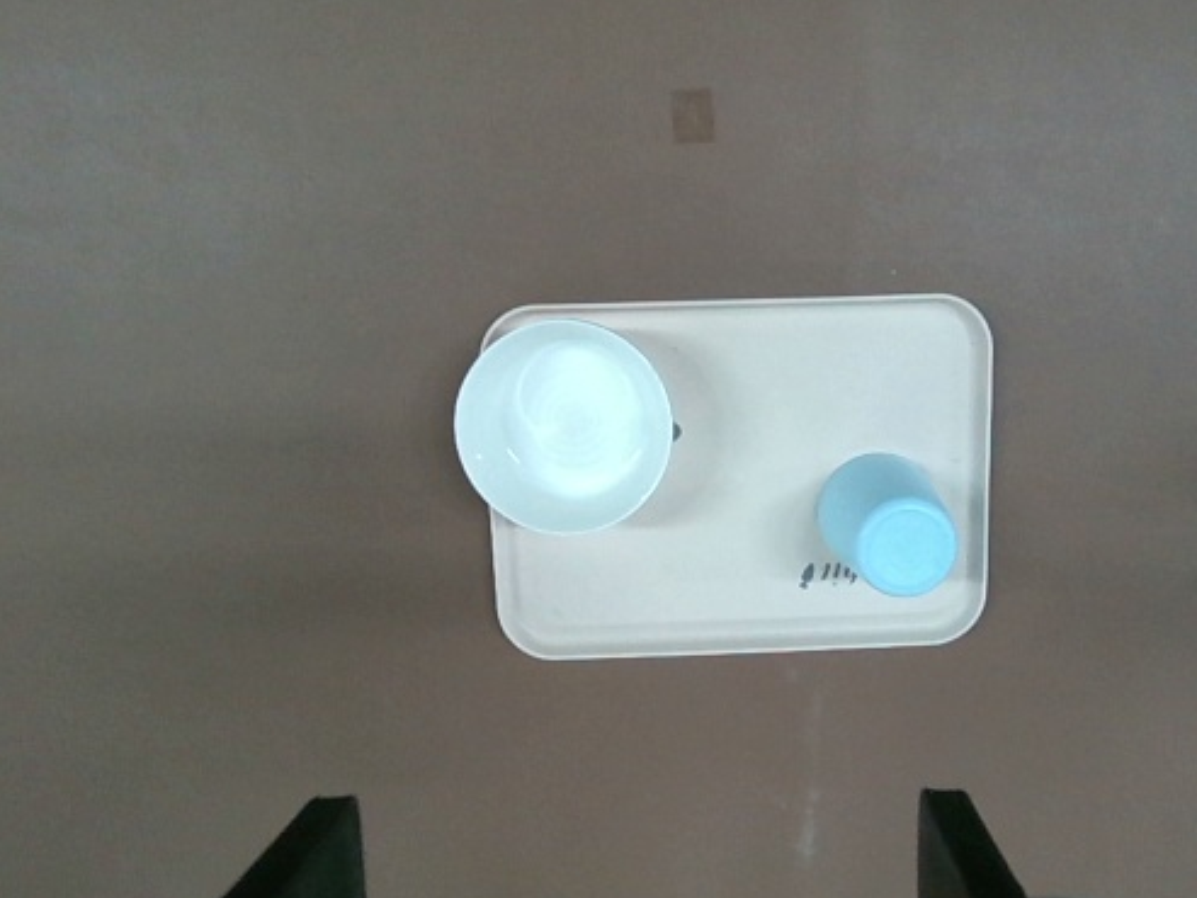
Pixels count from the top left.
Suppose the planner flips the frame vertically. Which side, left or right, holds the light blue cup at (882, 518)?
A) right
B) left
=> A
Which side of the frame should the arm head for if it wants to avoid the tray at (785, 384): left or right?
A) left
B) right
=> A
